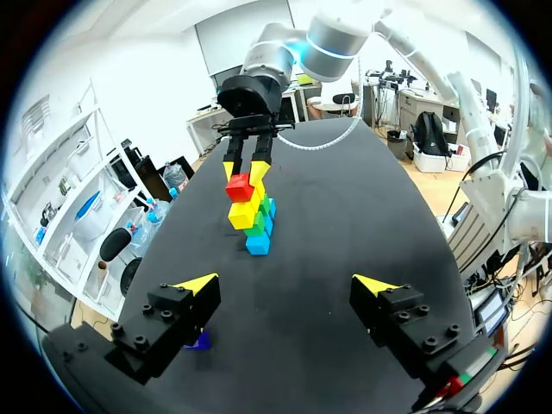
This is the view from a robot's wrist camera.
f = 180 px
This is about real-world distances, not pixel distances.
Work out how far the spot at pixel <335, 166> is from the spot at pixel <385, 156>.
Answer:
approx. 16.3 cm
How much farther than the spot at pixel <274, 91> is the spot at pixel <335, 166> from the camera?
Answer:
approx. 20.8 cm
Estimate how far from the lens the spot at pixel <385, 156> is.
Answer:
approx. 45.4 cm
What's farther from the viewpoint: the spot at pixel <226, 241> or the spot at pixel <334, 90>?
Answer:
the spot at pixel <334, 90>
